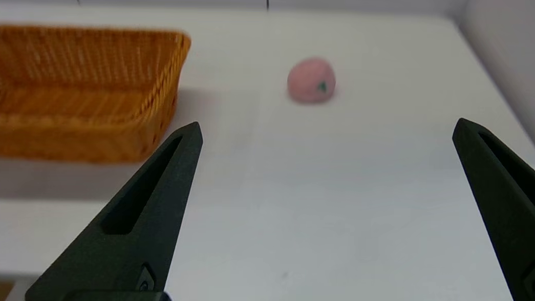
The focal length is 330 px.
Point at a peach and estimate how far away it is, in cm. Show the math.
Pixel: (311, 80)
Endpoints: (287, 80), (336, 80)
Span in pixels = 336 - 287 = 49 px
Physical span ≈ 6.2 cm
Depth = focal length * physical span / span in pixels = 330 * 6.2 / 49 = 41.8 cm
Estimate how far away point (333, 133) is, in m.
0.382
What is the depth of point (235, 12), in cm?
64.4
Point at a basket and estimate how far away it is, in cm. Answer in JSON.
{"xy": [70, 91], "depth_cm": 43.6}
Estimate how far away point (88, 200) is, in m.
0.308
